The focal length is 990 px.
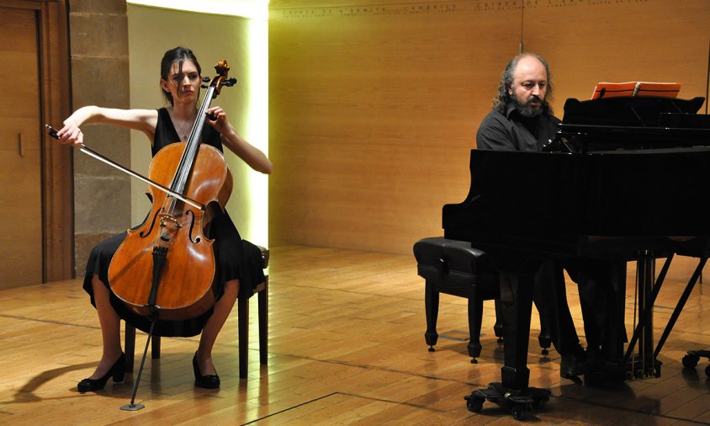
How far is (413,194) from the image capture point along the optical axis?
24.9 ft

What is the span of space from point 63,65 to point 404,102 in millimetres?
2618

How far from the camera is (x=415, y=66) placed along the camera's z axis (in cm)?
750

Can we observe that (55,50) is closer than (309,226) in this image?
Yes

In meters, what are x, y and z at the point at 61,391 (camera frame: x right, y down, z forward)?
(-1.10, 0.67, 3.70)

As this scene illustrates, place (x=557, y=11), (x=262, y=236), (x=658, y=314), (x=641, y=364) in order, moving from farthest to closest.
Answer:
1. (x=262, y=236)
2. (x=557, y=11)
3. (x=658, y=314)
4. (x=641, y=364)

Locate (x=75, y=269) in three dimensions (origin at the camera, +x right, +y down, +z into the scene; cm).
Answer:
(-180, 36, 636)

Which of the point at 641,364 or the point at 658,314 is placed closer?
the point at 641,364

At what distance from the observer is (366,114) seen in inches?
308

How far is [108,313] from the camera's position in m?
3.70

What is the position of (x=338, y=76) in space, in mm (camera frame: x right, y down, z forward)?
(-131, -1094, 7918)

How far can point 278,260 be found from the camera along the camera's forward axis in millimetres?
7285

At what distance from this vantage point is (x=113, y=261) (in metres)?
3.52

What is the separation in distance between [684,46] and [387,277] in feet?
7.94

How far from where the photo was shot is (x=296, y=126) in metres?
8.20

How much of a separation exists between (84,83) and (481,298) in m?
3.17

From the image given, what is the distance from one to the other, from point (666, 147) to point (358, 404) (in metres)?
1.47

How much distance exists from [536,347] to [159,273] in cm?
193

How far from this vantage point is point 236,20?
7676 mm

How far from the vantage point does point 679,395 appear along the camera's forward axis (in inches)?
147

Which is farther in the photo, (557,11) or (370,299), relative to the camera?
(557,11)

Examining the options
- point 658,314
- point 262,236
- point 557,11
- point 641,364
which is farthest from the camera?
point 262,236

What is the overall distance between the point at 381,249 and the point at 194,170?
431 cm
